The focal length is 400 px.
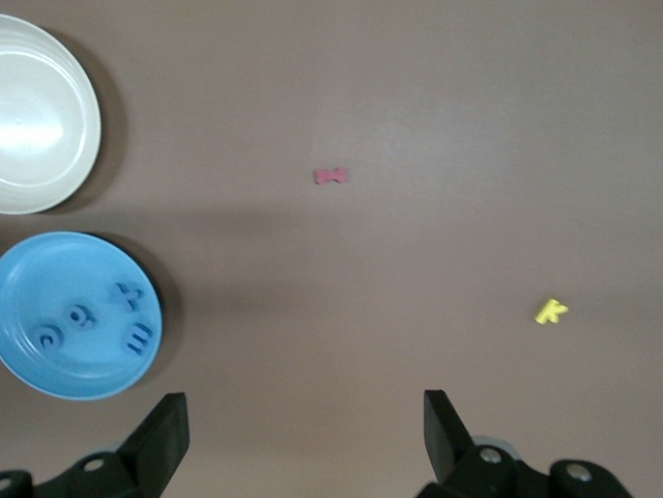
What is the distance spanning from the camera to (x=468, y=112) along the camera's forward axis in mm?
441

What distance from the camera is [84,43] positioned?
16.69 inches

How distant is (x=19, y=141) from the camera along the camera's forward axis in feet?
1.430

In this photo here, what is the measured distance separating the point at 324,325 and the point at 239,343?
105 mm

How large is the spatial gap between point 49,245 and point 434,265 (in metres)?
0.439

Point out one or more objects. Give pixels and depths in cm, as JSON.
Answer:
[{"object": "yellow letter", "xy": [551, 309], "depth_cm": 47.5}]

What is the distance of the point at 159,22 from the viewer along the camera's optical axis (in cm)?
42.1

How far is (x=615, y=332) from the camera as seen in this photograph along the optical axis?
19.18 inches

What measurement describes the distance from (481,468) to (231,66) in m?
0.441

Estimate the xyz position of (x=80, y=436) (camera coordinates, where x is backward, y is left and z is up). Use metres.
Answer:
(-0.501, 0.320, -0.234)

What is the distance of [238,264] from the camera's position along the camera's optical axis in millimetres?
467

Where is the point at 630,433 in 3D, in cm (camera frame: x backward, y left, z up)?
(-51.1, -38.1, -23.4)

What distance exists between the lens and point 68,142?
1.432 ft

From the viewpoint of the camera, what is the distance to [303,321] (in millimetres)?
479

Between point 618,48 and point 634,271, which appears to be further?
point 634,271

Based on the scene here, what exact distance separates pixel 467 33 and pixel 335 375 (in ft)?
1.364

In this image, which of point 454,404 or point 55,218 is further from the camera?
point 454,404
